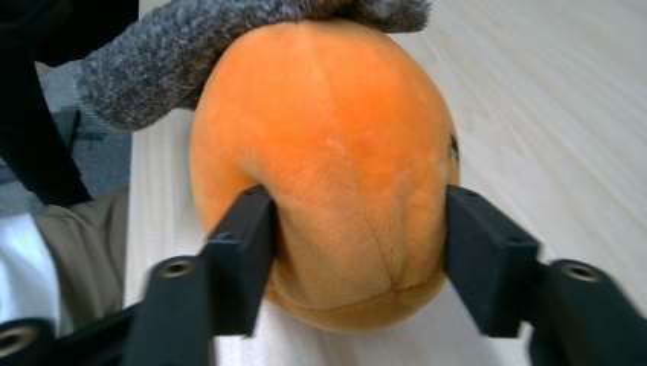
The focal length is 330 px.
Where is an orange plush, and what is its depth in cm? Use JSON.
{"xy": [322, 125], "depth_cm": 8.6}
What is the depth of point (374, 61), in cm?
9.4
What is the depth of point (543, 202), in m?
0.20
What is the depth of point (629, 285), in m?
0.17
